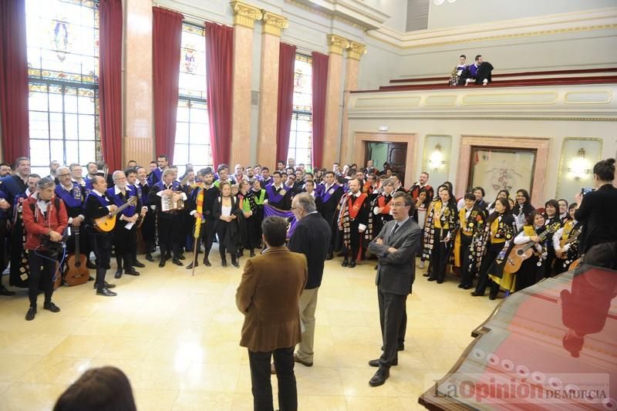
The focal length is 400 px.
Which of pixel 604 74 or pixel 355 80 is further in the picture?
pixel 355 80

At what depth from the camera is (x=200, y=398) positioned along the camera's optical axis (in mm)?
3586

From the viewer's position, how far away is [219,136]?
11227 millimetres

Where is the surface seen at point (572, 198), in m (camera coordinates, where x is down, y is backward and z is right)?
(-0.18, -10.55, 6.94)

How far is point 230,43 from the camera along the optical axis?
36.5ft

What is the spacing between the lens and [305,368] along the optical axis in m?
4.18

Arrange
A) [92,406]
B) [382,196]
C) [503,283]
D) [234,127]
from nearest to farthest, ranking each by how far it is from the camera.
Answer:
1. [92,406]
2. [503,283]
3. [382,196]
4. [234,127]

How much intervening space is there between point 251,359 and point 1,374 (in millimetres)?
2639

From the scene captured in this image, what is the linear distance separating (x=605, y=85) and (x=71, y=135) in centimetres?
1248

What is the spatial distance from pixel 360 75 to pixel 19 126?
38.1 ft

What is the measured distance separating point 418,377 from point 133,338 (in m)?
3.17

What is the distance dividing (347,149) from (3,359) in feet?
41.9

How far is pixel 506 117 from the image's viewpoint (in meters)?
11.4

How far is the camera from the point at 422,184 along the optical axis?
30.7 feet

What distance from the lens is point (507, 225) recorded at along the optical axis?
6398mm

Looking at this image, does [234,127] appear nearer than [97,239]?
No

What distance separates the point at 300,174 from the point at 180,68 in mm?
4450

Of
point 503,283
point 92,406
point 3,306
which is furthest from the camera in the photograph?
point 503,283

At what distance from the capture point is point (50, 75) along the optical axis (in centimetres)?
839

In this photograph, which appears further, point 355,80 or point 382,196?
point 355,80

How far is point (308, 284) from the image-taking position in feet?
12.7

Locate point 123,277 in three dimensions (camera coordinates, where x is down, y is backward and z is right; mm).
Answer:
(1175, -6586, -3026)

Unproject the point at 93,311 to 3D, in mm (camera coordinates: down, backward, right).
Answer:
(1378, -5242, -2801)
